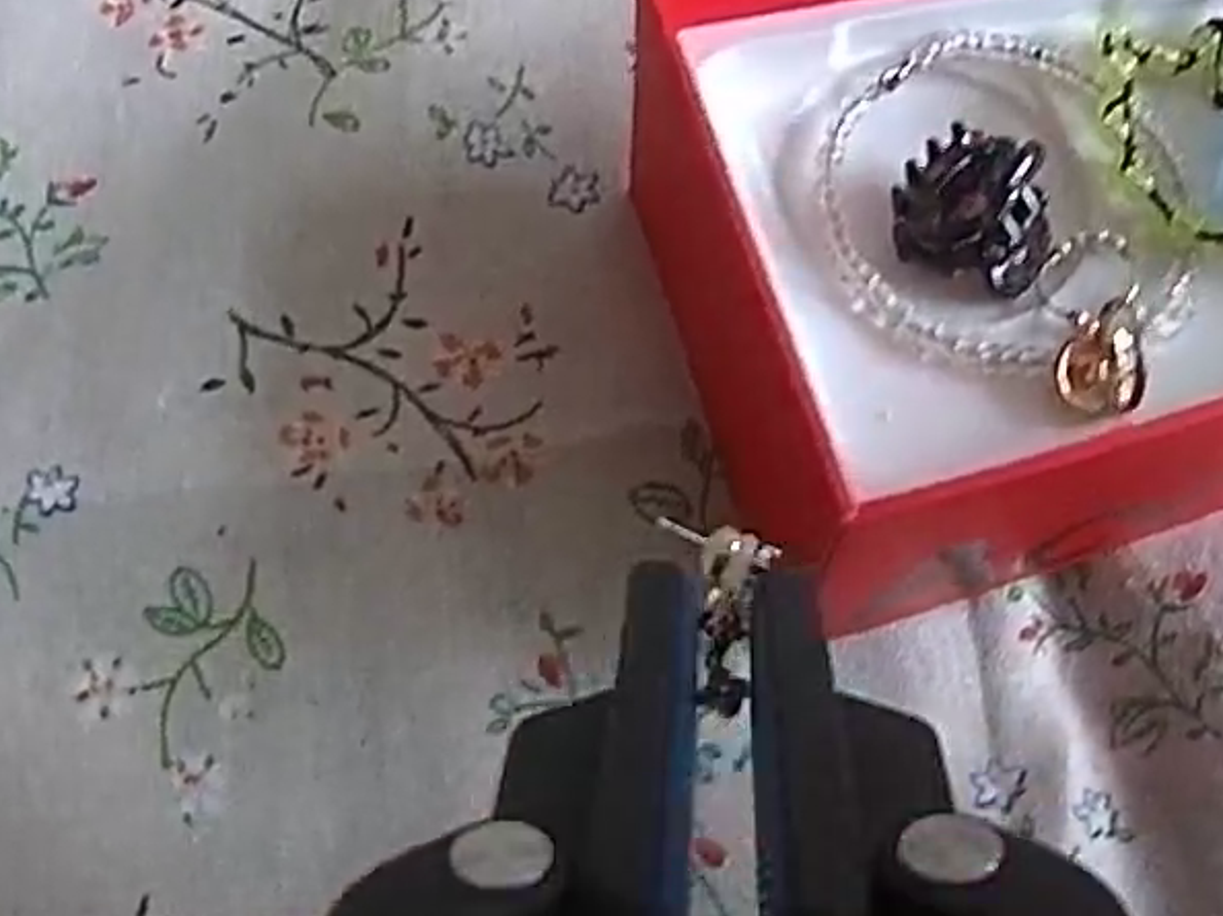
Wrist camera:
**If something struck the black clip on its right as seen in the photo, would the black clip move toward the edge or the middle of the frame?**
the middle

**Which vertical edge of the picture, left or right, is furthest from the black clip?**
left

